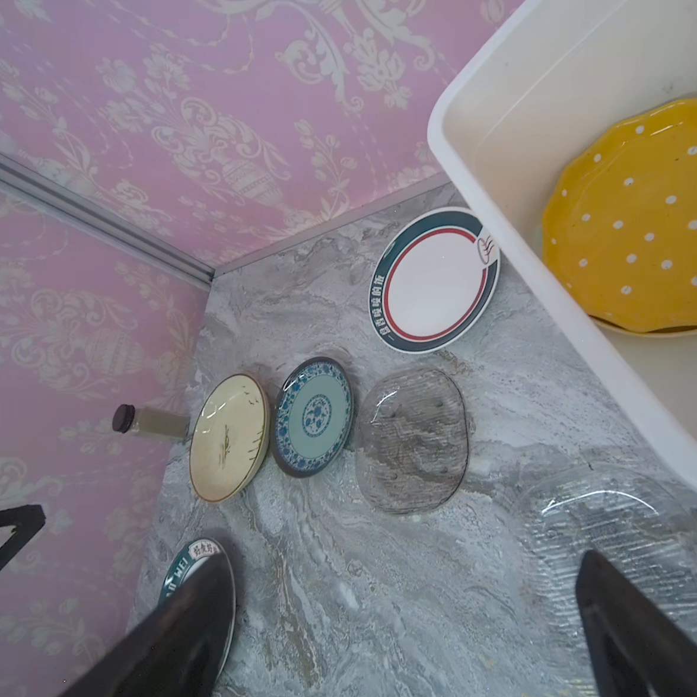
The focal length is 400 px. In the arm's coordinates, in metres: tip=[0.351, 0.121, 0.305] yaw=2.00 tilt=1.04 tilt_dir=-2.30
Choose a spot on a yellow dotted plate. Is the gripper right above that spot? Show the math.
Yellow dotted plate: pixel (684, 215)
Where the gripper would land: (607, 558)
Offset right in the image ≈ 0.113 m
Offset up in the image ≈ 0.235 m
Image right, in the arm's axes = (cos(yaw), sin(yaw)) = (cos(2.00), sin(2.00)) = (-0.416, 0.909)
Image up, in the arm's axes = (-sin(yaw), cos(yaw)) = (-0.909, -0.416)
Move = offset right × image right + offset up × image up = 0.113 × (-0.416, 0.909) + 0.235 × (-0.909, -0.416) = (-0.261, 0.005) m
Target = tip + move = (0.351, 0.121) + (-0.261, 0.005) = (0.090, 0.126) m
Length of the move = √((-0.261)² + 0.005²) = 0.261 m
Lined up (within 0.02 m)? 0.261 ≥ 0.02, so no
